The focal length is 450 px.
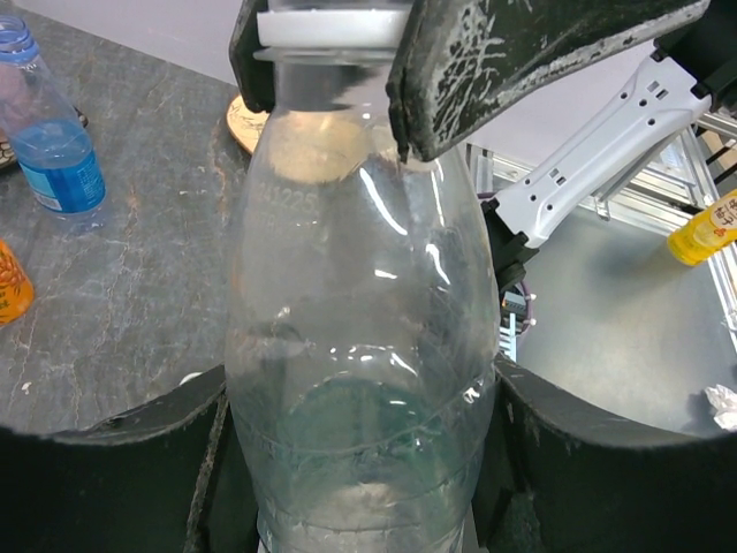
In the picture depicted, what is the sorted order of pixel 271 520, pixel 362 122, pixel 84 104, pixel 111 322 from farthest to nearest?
pixel 84 104, pixel 111 322, pixel 271 520, pixel 362 122

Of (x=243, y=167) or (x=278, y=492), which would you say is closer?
(x=278, y=492)

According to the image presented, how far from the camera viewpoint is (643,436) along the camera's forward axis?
63 millimetres

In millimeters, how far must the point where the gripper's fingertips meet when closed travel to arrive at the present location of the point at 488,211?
347

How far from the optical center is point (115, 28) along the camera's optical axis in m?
0.687

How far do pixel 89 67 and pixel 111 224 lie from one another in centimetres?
28.2

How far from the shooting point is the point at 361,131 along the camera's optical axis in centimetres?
7.3

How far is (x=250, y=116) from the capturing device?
2.110 feet

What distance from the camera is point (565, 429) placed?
0.069m

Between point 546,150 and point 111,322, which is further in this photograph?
point 546,150

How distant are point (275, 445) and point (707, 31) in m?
0.455

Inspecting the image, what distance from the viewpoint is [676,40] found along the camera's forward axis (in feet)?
1.219

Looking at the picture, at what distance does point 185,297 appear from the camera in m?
0.486

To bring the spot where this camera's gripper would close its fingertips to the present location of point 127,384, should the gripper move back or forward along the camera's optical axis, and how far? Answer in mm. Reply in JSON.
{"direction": "forward", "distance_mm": 274}

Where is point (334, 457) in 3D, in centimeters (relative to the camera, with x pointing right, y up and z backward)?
(-0.8, -3.3, -8.4)

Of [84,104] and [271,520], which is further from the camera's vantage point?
[84,104]

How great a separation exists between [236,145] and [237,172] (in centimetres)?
5.0

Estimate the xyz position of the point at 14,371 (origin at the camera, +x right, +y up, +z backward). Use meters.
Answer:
(-0.326, -0.084, -0.402)

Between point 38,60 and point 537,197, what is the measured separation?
1.447ft

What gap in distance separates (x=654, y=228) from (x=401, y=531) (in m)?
0.868

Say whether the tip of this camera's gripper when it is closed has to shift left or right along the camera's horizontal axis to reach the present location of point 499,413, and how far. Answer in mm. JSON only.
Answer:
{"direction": "right", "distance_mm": 28}

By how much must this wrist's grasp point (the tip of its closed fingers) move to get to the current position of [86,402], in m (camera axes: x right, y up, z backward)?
(-0.261, -0.095, -0.256)

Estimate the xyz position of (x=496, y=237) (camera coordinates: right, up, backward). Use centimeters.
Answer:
(12.5, 4.1, -46.3)

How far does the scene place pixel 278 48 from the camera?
0.233 ft

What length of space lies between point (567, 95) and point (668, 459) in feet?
2.423

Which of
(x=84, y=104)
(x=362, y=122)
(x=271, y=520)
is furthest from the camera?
(x=84, y=104)

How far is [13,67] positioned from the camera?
33.9 centimetres
